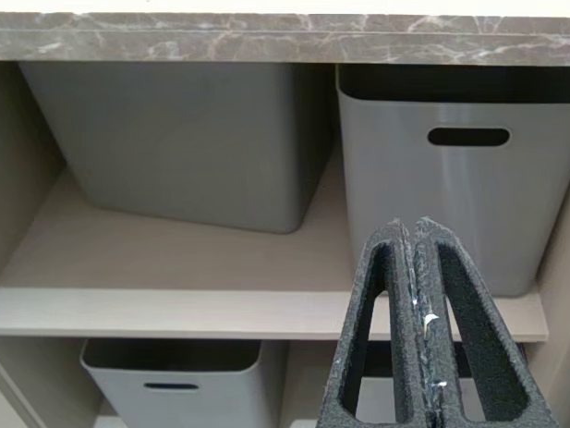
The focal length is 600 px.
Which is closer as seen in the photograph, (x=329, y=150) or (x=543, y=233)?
(x=543, y=233)

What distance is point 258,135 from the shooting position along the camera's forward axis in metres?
0.747

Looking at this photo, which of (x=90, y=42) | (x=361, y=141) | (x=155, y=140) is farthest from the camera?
(x=155, y=140)

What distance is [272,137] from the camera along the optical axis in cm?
74.5

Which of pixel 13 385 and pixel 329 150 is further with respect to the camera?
pixel 329 150

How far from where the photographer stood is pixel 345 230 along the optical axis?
2.848 feet

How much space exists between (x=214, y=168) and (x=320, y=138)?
0.176 meters

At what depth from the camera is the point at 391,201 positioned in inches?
25.53

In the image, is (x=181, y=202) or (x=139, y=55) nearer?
(x=139, y=55)

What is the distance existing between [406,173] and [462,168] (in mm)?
58

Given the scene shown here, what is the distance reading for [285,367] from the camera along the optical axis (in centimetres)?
113.1

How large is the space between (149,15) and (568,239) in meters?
0.480

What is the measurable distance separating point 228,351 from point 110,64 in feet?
1.665

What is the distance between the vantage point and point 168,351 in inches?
39.88

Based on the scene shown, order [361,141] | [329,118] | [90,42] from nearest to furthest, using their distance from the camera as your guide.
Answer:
[90,42], [361,141], [329,118]

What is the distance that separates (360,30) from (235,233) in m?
0.505

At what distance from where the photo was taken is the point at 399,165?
0.609m

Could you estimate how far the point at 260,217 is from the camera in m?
0.852

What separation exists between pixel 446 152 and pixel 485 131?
0.146 ft

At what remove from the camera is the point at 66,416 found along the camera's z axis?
1015 mm

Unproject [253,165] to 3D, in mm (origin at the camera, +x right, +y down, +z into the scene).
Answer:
(-39, -62, 784)

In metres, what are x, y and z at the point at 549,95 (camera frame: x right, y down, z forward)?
(0.287, -0.130, 0.634)

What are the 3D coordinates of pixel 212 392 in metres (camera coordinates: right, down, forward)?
(-0.105, 0.259, 0.876)
